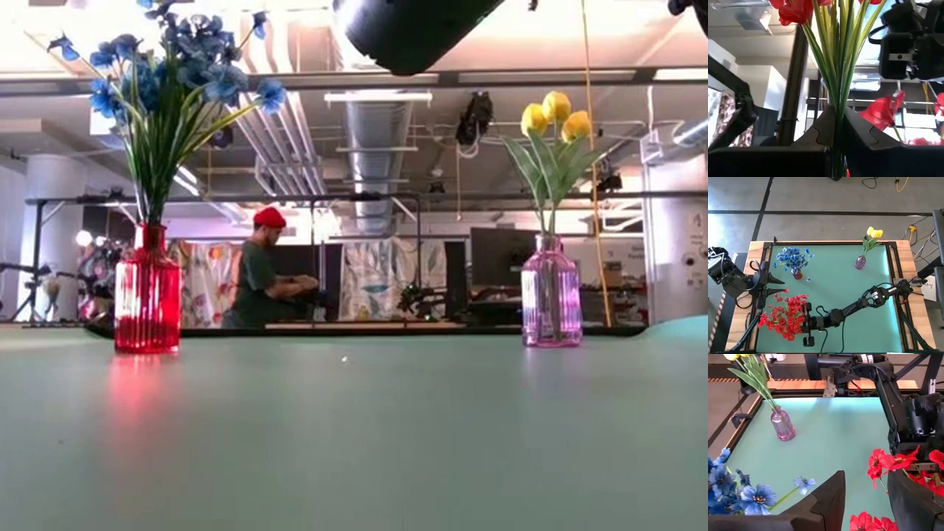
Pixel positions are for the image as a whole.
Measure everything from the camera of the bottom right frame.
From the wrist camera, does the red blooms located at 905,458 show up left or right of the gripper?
right

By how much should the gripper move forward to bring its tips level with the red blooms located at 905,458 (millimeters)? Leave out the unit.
113

